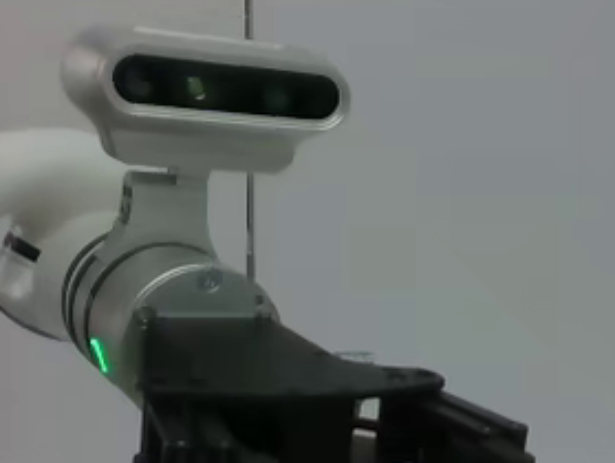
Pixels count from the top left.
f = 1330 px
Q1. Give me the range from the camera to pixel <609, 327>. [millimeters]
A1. Pixel <609, 327> has a depth from the camera of 882 millimeters.

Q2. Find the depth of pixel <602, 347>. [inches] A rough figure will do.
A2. Pixel <602, 347> has a depth from the camera of 35 inches.

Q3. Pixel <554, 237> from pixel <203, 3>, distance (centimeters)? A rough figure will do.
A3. The distance separating pixel <554, 237> and pixel <203, 3> is roughly 27 centimeters.

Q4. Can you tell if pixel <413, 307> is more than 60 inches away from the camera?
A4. Nope

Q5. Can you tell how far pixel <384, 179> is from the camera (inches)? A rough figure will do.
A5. From the viewpoint of this photo, pixel <384, 179> is 34 inches away.

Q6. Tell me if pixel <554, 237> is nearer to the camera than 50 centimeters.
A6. Nope

